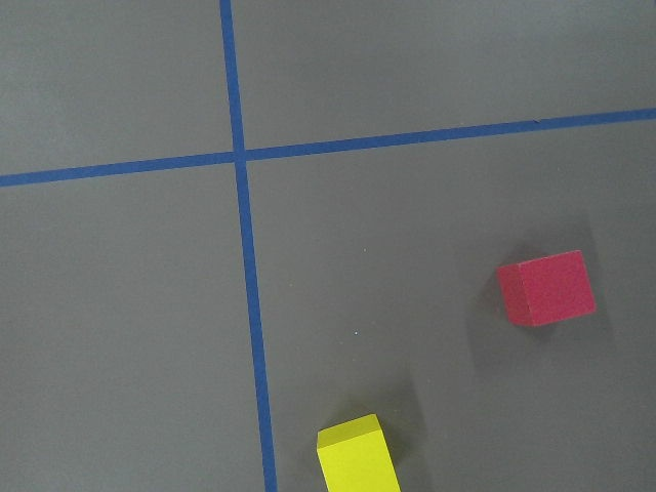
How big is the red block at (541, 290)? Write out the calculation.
Physical span ≈ 6.6 cm
Edges: (504, 299), (588, 280)
Apparent span = sqrt((588 - 504)^2 + (299 - 280)^2) = 86 px
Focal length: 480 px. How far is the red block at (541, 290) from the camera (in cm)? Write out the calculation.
Distance = focal length * physical span / apparent span = 480 * 6.6 / 86 = 36.8 cm
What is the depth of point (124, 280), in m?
0.411
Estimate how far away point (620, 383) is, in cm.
40.6
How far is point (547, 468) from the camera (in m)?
0.399
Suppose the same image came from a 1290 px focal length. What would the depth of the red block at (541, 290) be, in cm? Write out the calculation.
Distance = focal length * physical span / apparent span = 1290 * 6.6 / 86 = 99.0 cm
